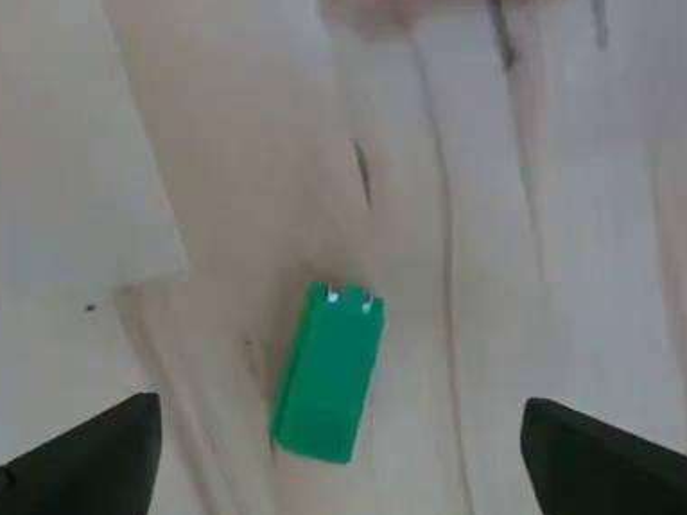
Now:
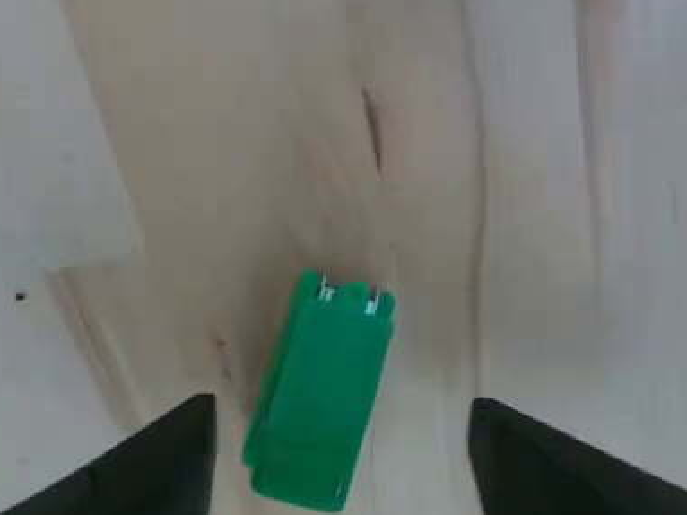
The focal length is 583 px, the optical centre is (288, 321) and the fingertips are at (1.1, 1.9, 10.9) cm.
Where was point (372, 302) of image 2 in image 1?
[367, 303]
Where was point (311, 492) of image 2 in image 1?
[322, 448]
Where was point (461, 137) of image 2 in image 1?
[430, 178]
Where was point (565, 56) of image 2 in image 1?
[504, 119]
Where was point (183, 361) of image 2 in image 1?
[218, 358]
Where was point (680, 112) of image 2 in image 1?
[594, 160]
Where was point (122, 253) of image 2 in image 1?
[172, 273]
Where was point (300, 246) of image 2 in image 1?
[309, 264]
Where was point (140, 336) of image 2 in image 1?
[184, 338]
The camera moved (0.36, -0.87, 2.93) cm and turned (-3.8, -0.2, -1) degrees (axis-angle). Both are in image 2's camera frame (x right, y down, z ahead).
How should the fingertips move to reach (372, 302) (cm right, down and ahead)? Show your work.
In image 1: (367, 303)
Lens distortion: small
With the camera's turn undone = (367, 303) rotated by (3.8, 0.2, 1) degrees = (370, 266)
Shift in y = 266 - 302 = -36 px
Pixels from centre = 266 - 321 = -55 px
Depth = (focal length * move down - pixels from centre * move ahead) / shift = (583 * (-0.87) - (-55) * 2.93) / (-36) = (-507.21 - (-161.15)) / (-36) = -346.06 / (-36) = 9.6 cm
Right of the camera = (x - centre x) * depth / focal length = (372 - 288) * 9.6 / 583 = 1.4 cm
Down from the camera = (y - centre y) * depth / focal length = (302 - 321) * 9.6 / 583 = -0.3 cm
Offset = (right, down, depth) - fingertips = (1.4, -0.3, 9.6) - (1.1, 1.9, 10.9) = (0.3, -2.2, -1.3) cm
Would the fingertips close on that exact spot? no
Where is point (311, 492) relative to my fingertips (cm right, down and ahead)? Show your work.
In image 1: (322, 448)
Lens distortion: small
With the camera's turn undone = (322, 448) rotated by (3.8, 0.2, 1) degrees = (322, 409)
Shift in y = 409 - 492 = -83 px
Pixels from centre = 409 - 321 = 88 px
Depth = (focal length * move down - pixels from centre * move ahead) / shift = (583 * (-0.87) - 88 * 2.93) / (-83) = (-507.21 - 257.84) / (-83) = -765.05 / (-83) = 9.2 cm
Right of the camera = (x - centre x) * depth / focal length = (311 - 288) * 9.2 / 583 = 0.4 cm
Down from the camera = (y - centre y) * depth / focal length = (492 - 321) * 9.2 / 583 = 2.7 cm
Offset = (right, down, depth) - fingertips = (0.4, 2.7, 9.2) - (1.1, 1.9, 10.9) = (-0.7, 0.8, -1.7) cm
Would the fingertips close on that exact spot? yes
